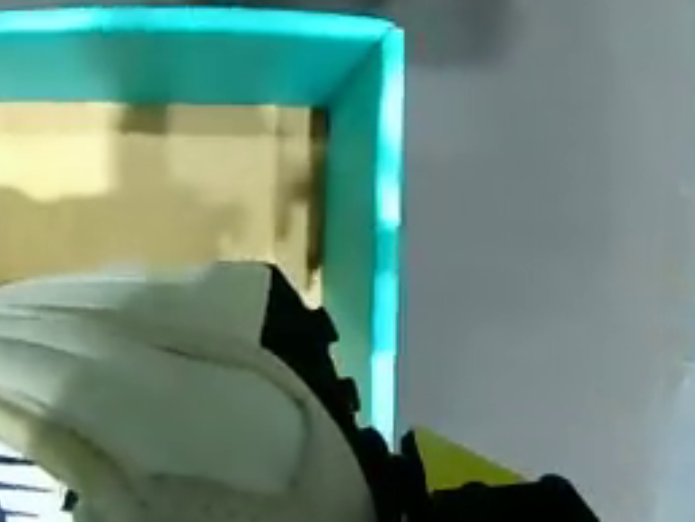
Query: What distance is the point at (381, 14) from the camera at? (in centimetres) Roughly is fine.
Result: 32 cm.
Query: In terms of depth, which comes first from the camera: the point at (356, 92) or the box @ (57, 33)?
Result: The box @ (57, 33).
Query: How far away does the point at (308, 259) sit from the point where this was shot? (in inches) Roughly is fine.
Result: 13 in.
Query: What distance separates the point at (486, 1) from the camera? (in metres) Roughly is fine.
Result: 0.33 m.
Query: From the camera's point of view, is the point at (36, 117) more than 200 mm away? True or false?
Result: True.
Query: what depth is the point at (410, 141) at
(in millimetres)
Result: 334 mm.
